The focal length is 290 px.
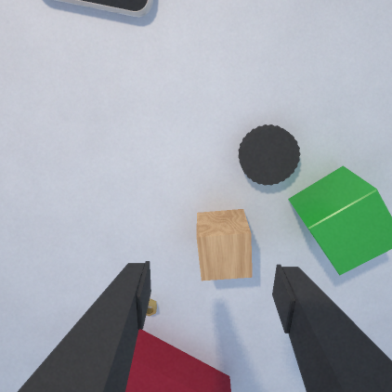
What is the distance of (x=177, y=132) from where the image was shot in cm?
19.9

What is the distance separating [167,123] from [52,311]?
20.3cm

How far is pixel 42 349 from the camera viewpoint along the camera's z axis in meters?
0.286

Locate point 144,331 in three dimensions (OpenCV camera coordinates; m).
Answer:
(-0.048, 0.126, 0.274)

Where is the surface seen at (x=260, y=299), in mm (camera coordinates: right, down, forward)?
(56, 91, 258)

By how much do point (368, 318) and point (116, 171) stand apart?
25.4 centimetres

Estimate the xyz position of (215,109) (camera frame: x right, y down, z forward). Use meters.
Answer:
(0.013, -0.057, 0.193)

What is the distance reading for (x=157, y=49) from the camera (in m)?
0.178

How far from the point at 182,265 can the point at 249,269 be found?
0.065m

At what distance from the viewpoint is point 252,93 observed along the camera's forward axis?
0.618 ft

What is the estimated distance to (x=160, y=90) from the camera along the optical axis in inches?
7.40

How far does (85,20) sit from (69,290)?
210 millimetres

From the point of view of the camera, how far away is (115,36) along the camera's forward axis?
176mm

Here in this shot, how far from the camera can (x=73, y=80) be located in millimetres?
186

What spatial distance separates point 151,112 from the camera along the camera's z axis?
19.4cm

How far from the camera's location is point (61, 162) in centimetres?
20.9
